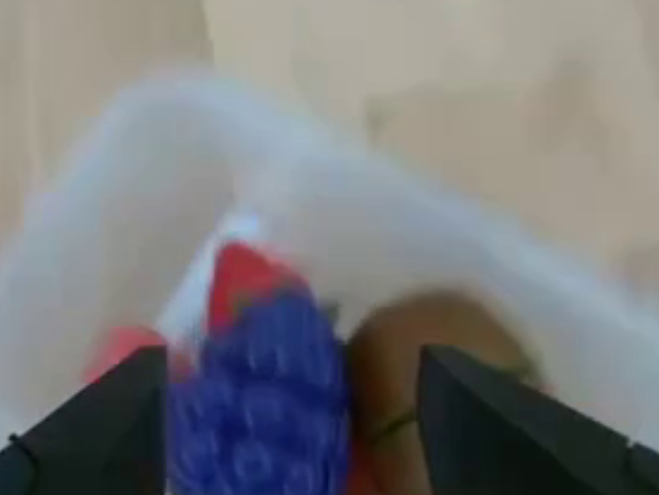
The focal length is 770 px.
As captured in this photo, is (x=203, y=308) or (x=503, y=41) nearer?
(x=203, y=308)

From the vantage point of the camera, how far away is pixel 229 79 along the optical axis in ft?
0.881

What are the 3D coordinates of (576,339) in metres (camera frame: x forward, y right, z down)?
(0.197, 0.059, 0.022)

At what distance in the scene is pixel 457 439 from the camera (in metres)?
0.094

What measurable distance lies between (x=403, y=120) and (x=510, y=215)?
0.152 ft

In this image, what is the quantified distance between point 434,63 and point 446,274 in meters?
0.073

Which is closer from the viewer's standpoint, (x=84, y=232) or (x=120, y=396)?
(x=120, y=396)

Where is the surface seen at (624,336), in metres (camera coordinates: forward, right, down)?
(0.188, 0.067, 0.020)

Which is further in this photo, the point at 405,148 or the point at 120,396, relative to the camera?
the point at 405,148

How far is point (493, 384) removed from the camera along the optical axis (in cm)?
9.3

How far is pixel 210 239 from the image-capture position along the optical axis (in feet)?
0.828

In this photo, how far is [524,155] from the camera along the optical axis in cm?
25.4

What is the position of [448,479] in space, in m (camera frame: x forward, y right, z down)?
(0.096, 0.014, 0.028)

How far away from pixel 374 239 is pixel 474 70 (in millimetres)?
66

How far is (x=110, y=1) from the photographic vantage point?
0.282 m

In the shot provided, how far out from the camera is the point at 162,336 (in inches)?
9.50

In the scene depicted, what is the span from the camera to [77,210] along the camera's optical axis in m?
0.211

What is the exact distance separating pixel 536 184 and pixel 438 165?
30 millimetres

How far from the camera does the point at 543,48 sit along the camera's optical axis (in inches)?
10.40

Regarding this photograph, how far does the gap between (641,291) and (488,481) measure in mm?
171

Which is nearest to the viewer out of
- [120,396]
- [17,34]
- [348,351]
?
[120,396]

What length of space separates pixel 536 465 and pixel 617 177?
192 mm

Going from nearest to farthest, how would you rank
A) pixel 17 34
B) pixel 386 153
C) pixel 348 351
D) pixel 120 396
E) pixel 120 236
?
pixel 120 396 → pixel 348 351 → pixel 120 236 → pixel 386 153 → pixel 17 34
